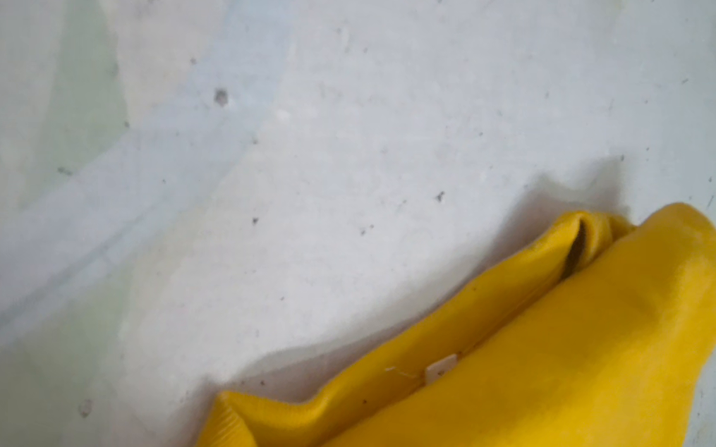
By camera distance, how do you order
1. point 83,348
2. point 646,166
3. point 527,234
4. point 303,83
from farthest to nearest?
point 646,166 → point 527,234 → point 303,83 → point 83,348

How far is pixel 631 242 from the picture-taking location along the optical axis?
0.196 meters

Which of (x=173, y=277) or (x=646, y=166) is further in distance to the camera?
(x=646, y=166)

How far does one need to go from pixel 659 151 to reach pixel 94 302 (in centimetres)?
25.9

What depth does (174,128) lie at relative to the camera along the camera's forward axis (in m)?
0.081

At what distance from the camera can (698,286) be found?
0.198 metres

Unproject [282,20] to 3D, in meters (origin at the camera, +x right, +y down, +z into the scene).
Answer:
(-0.016, -0.037, 0.097)

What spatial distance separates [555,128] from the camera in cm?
18.3

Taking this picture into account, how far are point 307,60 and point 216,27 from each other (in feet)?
0.071

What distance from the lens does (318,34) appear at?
10.4cm

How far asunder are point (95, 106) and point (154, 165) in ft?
0.042

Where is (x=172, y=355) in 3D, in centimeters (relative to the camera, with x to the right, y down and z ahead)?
(-3.5, 2.3, 8.3)

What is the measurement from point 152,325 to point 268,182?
36 millimetres

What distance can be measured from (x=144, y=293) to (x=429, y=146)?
8.4 centimetres

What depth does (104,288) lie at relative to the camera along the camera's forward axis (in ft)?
0.239

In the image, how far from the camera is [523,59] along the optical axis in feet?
0.539

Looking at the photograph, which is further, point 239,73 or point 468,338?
point 468,338

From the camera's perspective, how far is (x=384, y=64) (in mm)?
120

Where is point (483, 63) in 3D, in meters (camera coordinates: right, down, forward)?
(0.031, -0.040, 0.149)

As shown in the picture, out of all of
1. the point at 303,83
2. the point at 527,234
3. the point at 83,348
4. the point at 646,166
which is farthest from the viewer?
the point at 646,166

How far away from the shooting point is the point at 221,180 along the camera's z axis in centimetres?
8.9

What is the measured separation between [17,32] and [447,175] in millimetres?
107

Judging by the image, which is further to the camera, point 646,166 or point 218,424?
point 646,166
